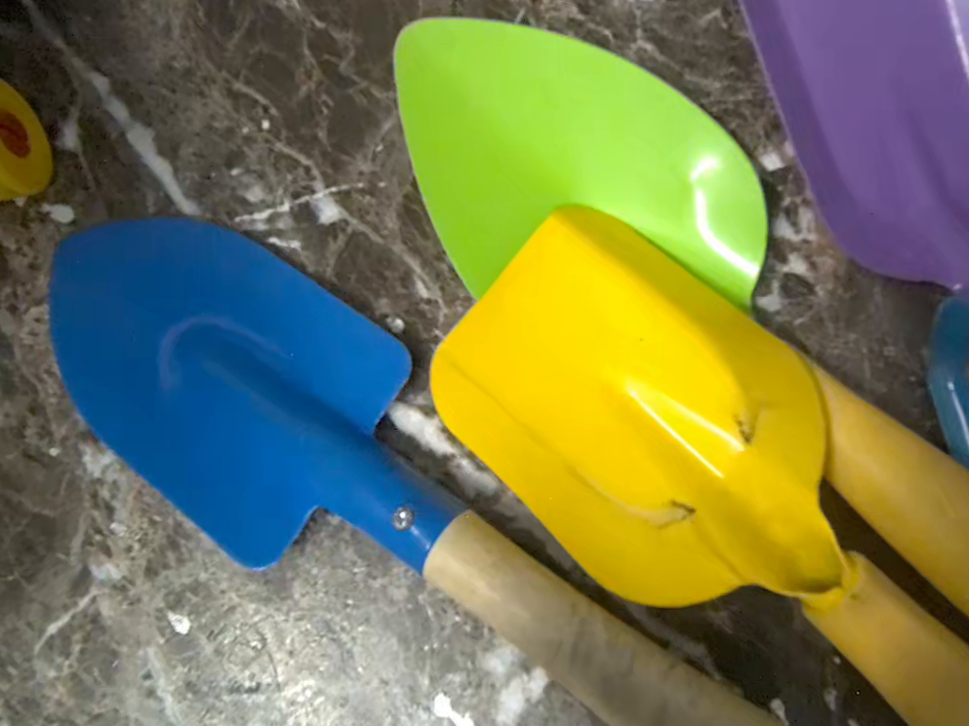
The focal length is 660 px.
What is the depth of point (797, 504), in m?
0.137
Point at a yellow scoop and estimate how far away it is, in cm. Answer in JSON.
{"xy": [630, 408], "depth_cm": 14.3}
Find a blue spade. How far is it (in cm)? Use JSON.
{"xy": [222, 385], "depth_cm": 16.1}
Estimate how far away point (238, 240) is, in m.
0.170
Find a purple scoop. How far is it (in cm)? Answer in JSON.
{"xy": [906, 80], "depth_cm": 16.7}
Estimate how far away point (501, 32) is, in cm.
15.7
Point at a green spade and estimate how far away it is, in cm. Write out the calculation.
Location: (550, 141)
Edge pixels: (410, 155), (755, 171)
Size in pixels = √((755 − 410)² + (171 − 155)²) = 345 px
Actual size ≈ 8.4 cm
Depth = focal length × actual size / size in pixels = 660 × 8.4 / 345 = 16.1 cm
